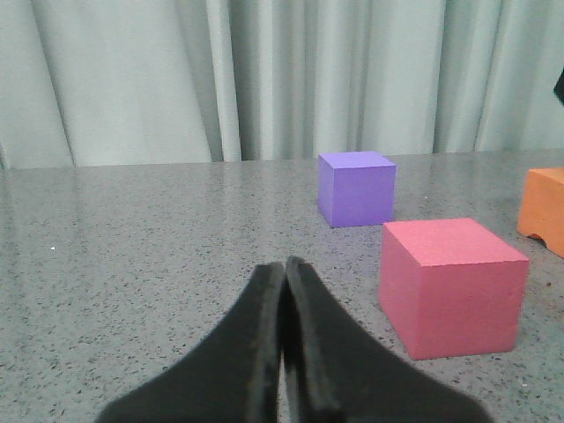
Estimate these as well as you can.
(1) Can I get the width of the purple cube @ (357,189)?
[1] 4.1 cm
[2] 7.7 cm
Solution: 2
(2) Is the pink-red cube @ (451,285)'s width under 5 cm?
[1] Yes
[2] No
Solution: 2
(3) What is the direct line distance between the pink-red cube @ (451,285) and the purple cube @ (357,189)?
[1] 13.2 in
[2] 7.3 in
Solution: 2
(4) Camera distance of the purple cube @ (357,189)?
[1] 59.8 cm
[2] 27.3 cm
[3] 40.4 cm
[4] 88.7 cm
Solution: 3
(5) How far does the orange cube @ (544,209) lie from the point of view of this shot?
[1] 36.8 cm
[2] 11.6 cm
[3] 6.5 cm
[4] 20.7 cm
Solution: 1
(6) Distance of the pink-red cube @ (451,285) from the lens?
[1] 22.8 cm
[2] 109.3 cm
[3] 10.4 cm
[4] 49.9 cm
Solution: 1
